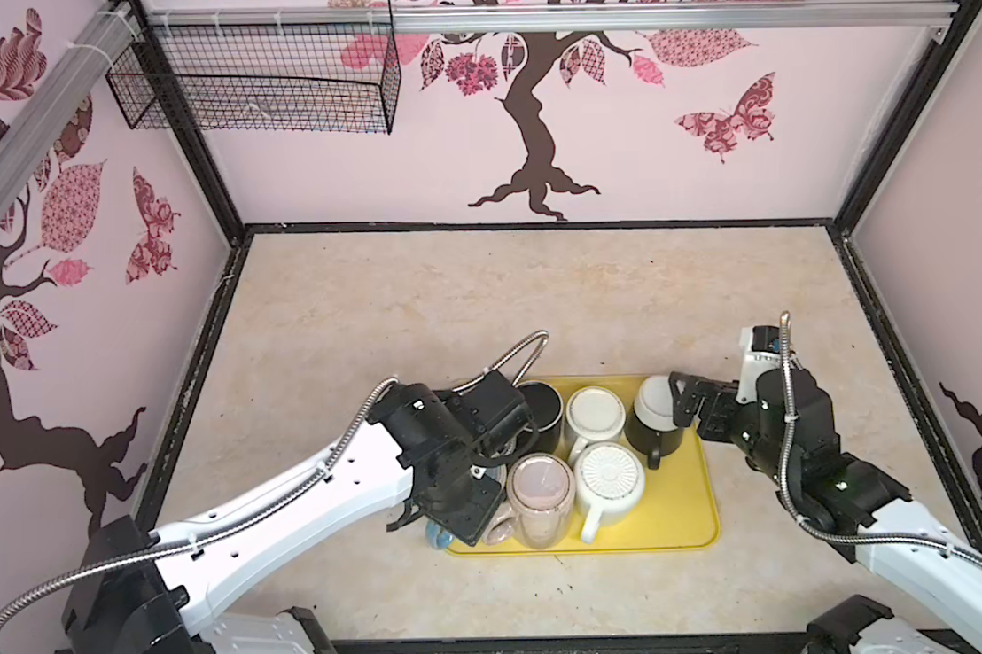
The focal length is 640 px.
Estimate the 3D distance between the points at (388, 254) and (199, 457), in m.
0.462
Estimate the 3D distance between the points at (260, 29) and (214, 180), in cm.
32.9
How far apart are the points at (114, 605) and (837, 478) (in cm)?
60.3
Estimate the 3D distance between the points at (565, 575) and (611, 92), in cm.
75.1
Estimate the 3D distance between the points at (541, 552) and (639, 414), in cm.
22.6
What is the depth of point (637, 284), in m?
1.148
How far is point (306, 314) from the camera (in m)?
1.106
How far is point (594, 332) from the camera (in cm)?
108.6
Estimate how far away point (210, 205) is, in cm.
117.8
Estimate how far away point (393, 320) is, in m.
1.103
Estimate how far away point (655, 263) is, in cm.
118.5
